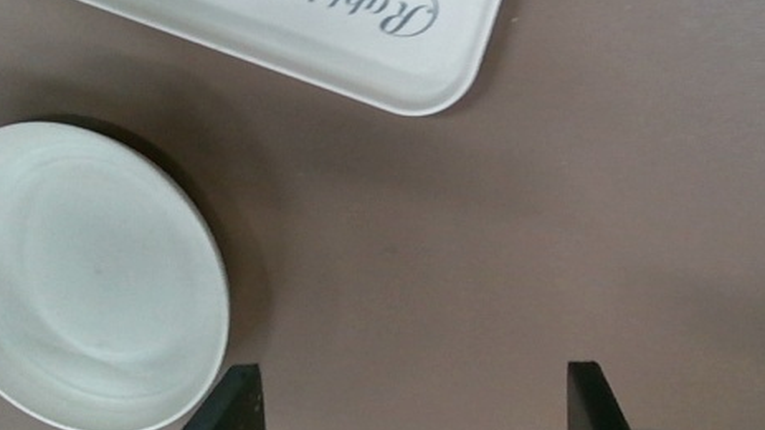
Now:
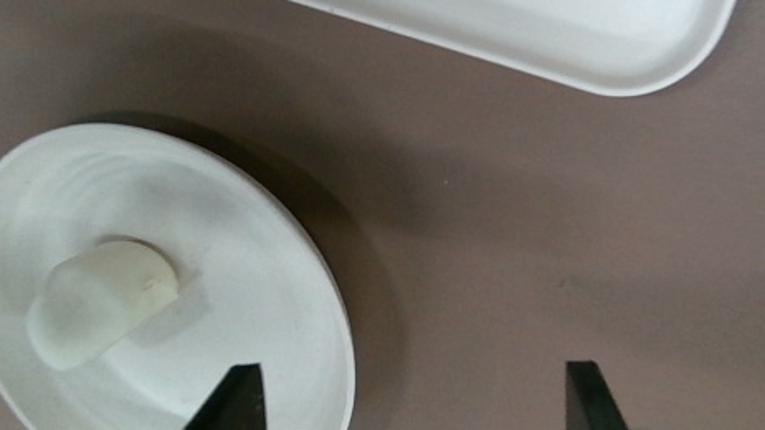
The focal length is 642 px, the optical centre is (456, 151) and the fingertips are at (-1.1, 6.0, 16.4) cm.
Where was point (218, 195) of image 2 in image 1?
[133, 182]
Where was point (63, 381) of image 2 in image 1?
[2, 329]
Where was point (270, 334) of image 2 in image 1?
[169, 291]
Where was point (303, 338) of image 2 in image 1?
[194, 294]
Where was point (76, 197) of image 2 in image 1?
[21, 180]
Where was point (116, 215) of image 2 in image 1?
[52, 195]
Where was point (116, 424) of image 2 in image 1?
[43, 365]
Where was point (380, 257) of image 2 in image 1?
[252, 228]
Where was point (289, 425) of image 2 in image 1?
[180, 362]
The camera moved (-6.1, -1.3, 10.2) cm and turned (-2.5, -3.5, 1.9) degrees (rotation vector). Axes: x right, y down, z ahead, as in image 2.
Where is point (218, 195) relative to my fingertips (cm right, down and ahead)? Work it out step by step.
In image 1: (133, 182)
Lens distortion: small, but the parallax is too slight for a reliable depth
Estimated depth ~ 27.8 cm
Right of the camera = (x - centre x) * depth / focal length = (218 - 456) * 27.8 / 642 = -10.3 cm
Down from the camera = (y - centre y) * depth / focal length = (195 - 151) * 27.8 / 642 = 1.9 cm
From the fingertips = (right, down, depth) - fingertips = (-10.3, 1.9, 27.8) - (-1.1, 6.0, 16.4) = (-9.2, -4.1, 11.4) cm
Is that point where the fingertips would close? no
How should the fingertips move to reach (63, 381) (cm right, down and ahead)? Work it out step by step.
In image 1: (2, 329)
Lens distortion: small
Corrected for the turn = (2, 329) rotated by (2.5, 3.5, -1.9) degrees = (68, 306)
Disparity in y = 306 - 381 = -75 px
Pixels from centre = 306 - 151 = 155 px
Depth = (focal length * move down - pixels from centre * move ahead) / disparity = (642 * (-1.3) - 155 * 10.2) / (-75) = (-834.6 - 1581) / (-75) = -2415.6 / (-75) = 32.2 cm
Right of the camera ~ -19.9 cm
Down from the camera ~ 11.7 cm
From the fingertips = (right, down, depth) - fingertips = (-19.9, 11.7, 32.2) - (-1.1, 6.0, 16.4) = (-18.8, 5.7, 15.8) cm
Is that point where the fingertips would close? no
